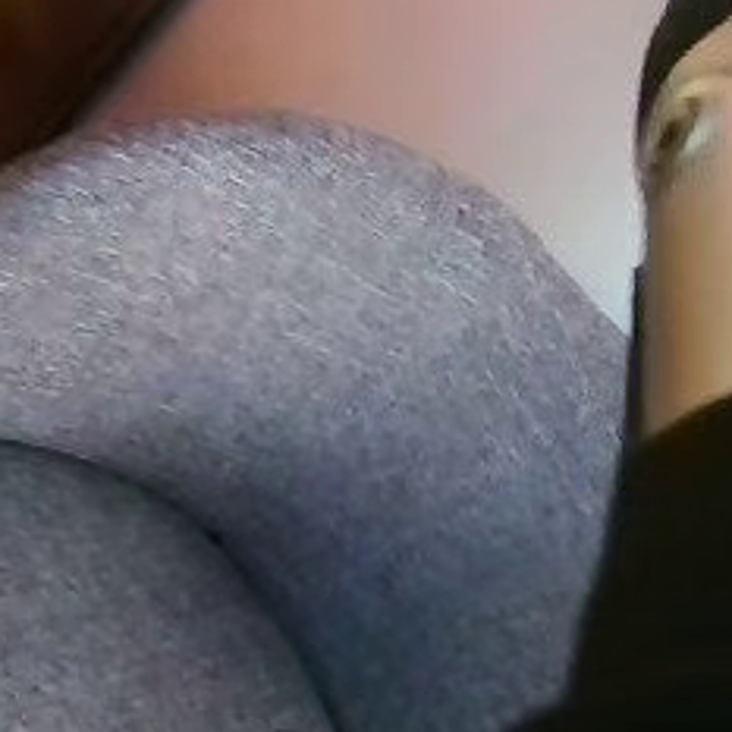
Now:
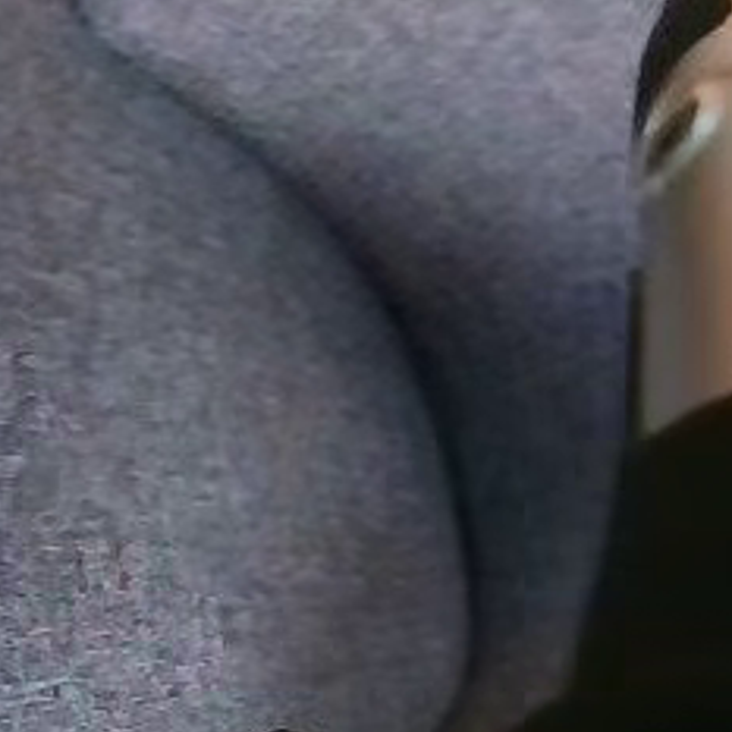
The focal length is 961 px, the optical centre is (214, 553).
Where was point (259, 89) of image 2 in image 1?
[47, 413]
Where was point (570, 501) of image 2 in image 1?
[421, 676]
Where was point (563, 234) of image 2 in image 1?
[344, 448]
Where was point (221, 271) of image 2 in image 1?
[62, 601]
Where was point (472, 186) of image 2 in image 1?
[255, 430]
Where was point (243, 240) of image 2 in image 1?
[71, 556]
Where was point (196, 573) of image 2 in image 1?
out of view
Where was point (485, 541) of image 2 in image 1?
[358, 728]
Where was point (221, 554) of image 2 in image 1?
out of view
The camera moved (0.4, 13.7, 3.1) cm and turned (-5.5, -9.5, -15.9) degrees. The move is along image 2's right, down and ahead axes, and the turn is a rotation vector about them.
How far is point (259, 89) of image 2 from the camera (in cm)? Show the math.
Same point in image 1: (47, 413)
Lens distortion: small
Corrected for the turn = (47, 413) rotated by (5.5, 9.5, 15.9) degrees = (262, 301)
Shift in y = 301 - 89 = 212 px
Pixels from centre = 301 - 553 = -252 px
Depth = (focal length * move down - pixels from centre * move ahead) / shift = (961 * 13.7 - (-252) * 3.1) / 212 = (13165.7 - (-781.2)) / 212 = 13946.9 / 212 = 65.8 cm
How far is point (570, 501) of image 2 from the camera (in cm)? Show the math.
Same point in image 1: (421, 676)
Lens distortion: small
Corrected for the turn = (421, 676) rotated by (5.5, 9.5, 15.9) degrees = (559, 664)
Shift in y = 664 - 501 = 163 px
Pixels from centre = 664 - 553 = 111 px
Depth = (focal length * move down - pixels from centre * move ahead) / shift = (961 * 13.7 - 111 * 3.1) / 163 = (13165.7 - 344.1) / 163 = 12821.6 / 163 = 78.7 cm
